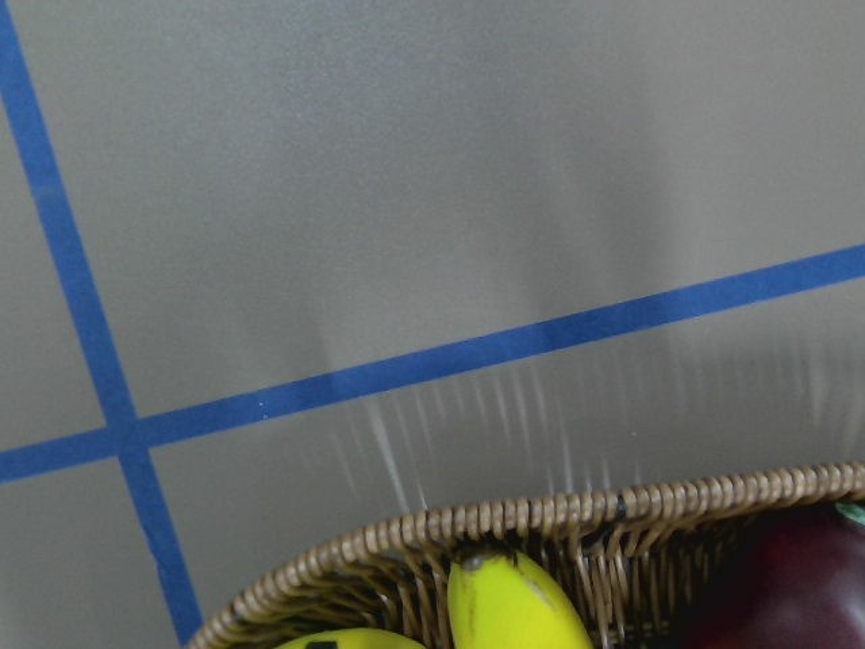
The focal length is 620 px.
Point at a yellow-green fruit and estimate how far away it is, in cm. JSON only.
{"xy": [506, 605], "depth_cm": 14.8}
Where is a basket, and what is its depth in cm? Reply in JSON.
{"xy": [631, 553], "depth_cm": 19.0}
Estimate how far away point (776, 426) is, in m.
0.198
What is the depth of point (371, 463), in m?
0.198
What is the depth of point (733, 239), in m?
0.189
